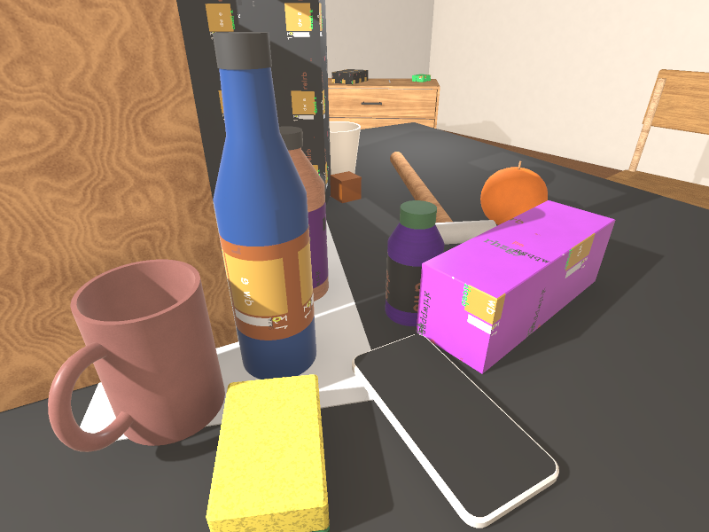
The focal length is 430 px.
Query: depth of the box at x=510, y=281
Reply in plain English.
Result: I'd say 31 cm.
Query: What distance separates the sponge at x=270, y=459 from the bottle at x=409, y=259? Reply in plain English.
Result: roughly 18 cm
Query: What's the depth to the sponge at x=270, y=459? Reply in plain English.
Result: Around 23 cm.
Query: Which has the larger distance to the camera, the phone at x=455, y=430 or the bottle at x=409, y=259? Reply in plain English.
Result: The bottle is further.
